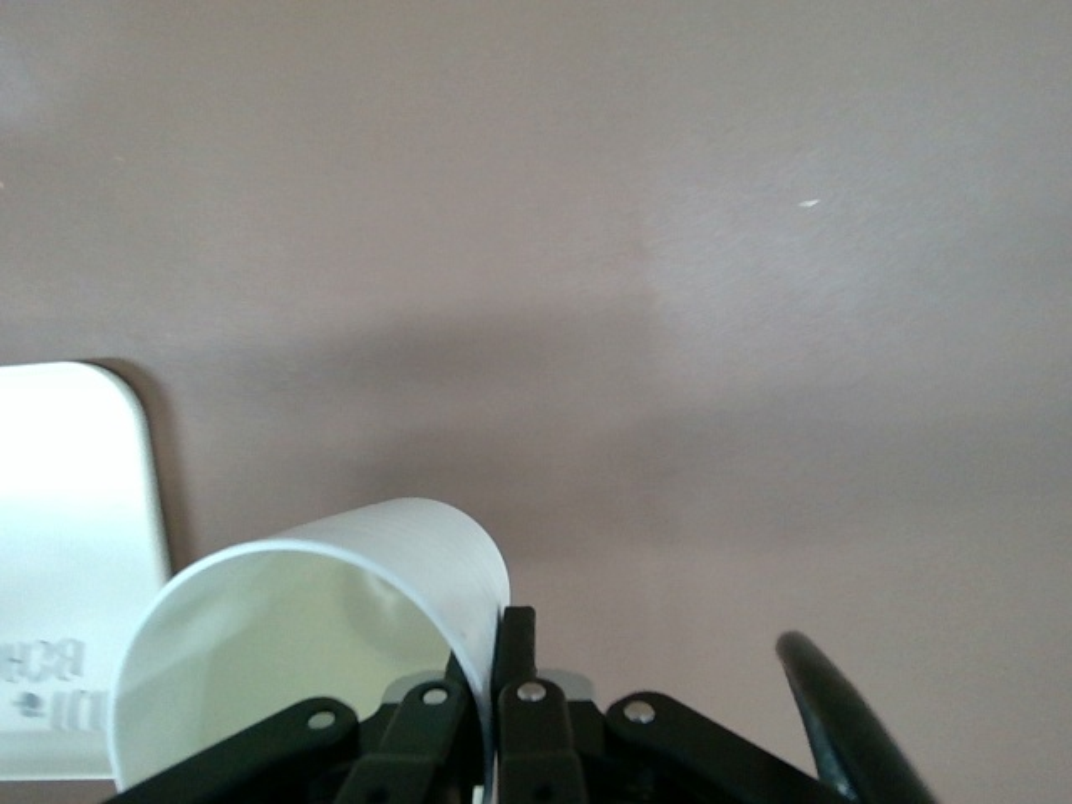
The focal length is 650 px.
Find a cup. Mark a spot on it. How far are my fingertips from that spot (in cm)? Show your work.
Where the fingertips would meet: pixel (497, 640), depth: about 16.4 cm
Cup: pixel (340, 607), depth: about 19.6 cm
Forward = object depth - fingertip depth = 19.6 - 16.4 = 3.2 cm
Right of the fingertips: about -4.9 cm
Down from the fingertips: about 0.2 cm
Straight-line distance = sqrt(forward^2 + right^2 + down^2) = sqrt(3.2^2 + (-4.9)^2 + 0.2^2) = 5.9 cm
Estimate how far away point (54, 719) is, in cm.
35.0
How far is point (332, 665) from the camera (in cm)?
18.4
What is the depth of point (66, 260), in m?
0.316
